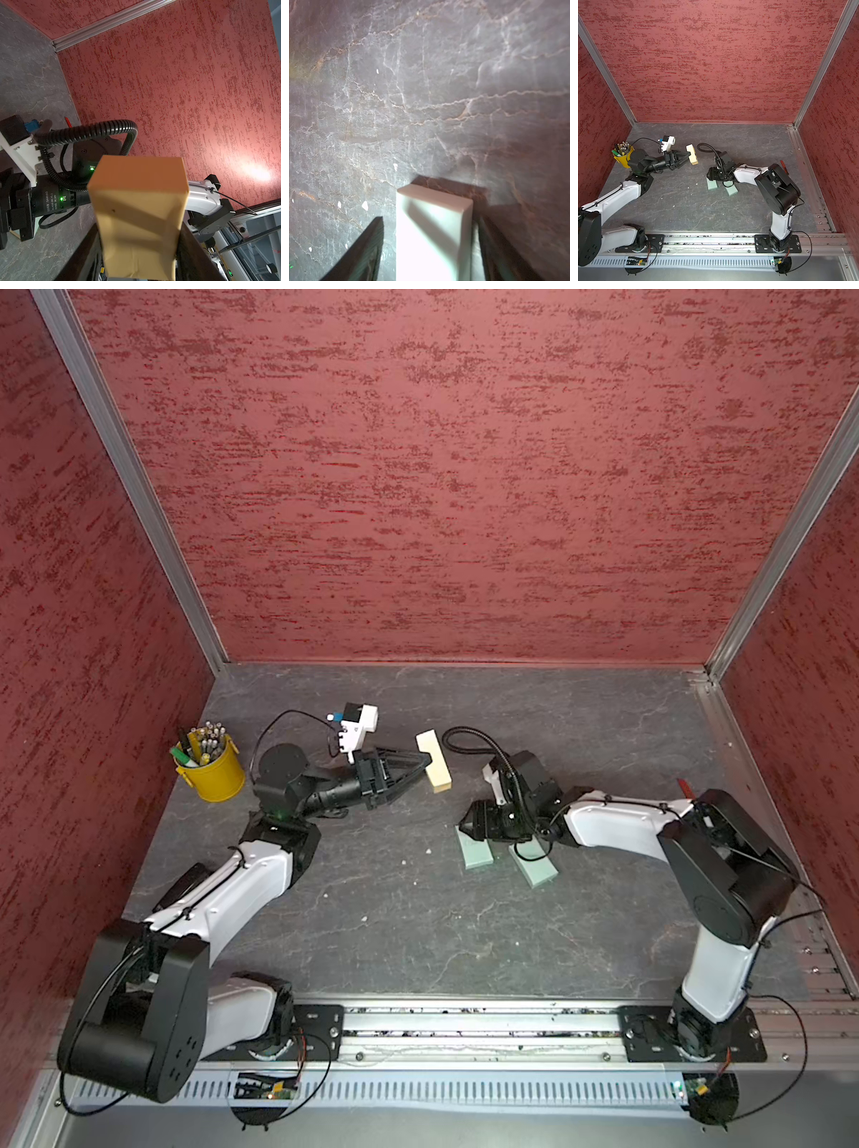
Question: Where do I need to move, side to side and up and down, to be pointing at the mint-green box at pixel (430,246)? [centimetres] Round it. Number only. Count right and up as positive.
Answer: [0, -1]

